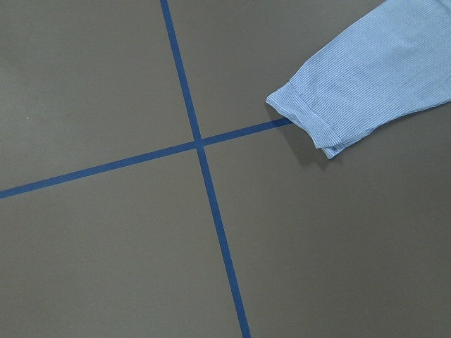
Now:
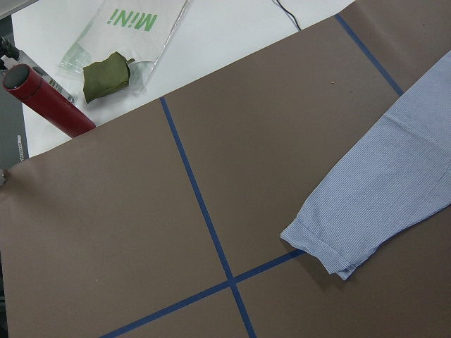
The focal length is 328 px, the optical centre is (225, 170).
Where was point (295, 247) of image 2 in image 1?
[282, 114]
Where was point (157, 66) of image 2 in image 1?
out of view
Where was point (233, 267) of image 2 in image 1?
[203, 127]
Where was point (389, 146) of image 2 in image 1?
[416, 16]
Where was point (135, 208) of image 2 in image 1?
[86, 38]
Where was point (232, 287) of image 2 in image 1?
[199, 150]
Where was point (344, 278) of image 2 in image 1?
[329, 156]
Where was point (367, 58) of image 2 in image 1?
out of view
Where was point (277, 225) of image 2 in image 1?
[264, 88]
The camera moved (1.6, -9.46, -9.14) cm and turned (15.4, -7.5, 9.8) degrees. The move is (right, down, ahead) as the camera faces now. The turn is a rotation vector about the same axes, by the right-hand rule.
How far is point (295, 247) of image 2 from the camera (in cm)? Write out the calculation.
Same point in image 1: (282, 114)
Lens distortion: small
Corrected for the turn = (282, 114) rotated by (-15.4, 7.5, -9.8) degrees = (323, 189)
Parallax in y = 189 - 247 = -58 px
Pixels from centre = 189 - 170 = 19 px
Depth = (focal length × move down - pixels from centre × move ahead) / parallax = (328 × (-9.46) - 19 × (-9.14)) / (-58) = (-3102.88 - (-173.66)) / (-58) = -2929.22 / (-58) = 50.5 cm
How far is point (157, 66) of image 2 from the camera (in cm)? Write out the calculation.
Same point in image 1: out of view, so can't triangulate
Depth ≈ 85.7 cm
